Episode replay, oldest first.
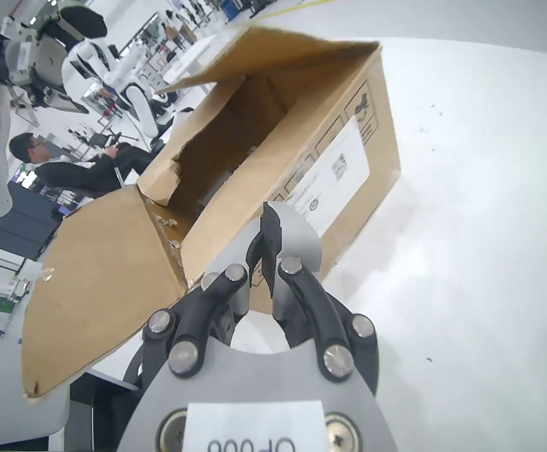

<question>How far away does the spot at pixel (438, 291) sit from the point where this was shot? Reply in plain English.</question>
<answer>Maybe 19.2 cm.</answer>
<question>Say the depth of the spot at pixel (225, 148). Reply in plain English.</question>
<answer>Roughly 42.4 cm.</answer>
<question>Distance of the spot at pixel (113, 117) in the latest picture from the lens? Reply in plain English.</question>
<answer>Close to 468.0 cm.</answer>
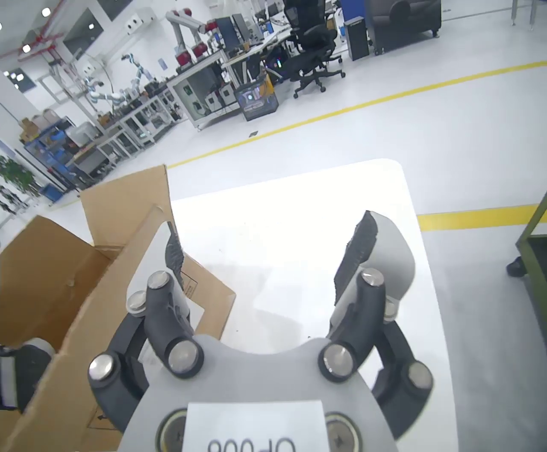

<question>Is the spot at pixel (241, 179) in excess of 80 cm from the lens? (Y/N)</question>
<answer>Y</answer>
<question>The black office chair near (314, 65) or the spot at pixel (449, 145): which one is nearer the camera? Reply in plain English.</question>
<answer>The closer one is the spot at pixel (449, 145).</answer>
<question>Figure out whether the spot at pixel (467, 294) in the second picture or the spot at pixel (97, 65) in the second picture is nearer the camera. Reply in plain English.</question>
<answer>the spot at pixel (467, 294) in the second picture</answer>
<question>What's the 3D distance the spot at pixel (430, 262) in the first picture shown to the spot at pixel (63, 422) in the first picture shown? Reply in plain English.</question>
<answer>That's roughly 66.4 cm.</answer>
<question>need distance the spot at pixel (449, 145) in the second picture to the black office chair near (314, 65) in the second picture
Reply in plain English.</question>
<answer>I'd say 204.0 cm.</answer>
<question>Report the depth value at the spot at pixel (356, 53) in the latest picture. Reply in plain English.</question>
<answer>Roughly 276.9 cm from the viewpoint.</answer>
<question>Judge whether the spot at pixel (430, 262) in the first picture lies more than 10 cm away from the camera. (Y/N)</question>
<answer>Y</answer>
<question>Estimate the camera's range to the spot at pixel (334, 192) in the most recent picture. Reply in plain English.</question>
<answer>I'd estimate 46.5 cm.</answer>
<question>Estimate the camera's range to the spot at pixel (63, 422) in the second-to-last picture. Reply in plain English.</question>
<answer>It's 33.4 cm away.</answer>
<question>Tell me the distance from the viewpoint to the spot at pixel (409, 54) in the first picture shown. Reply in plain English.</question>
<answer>34.0 cm, roughly.</answer>
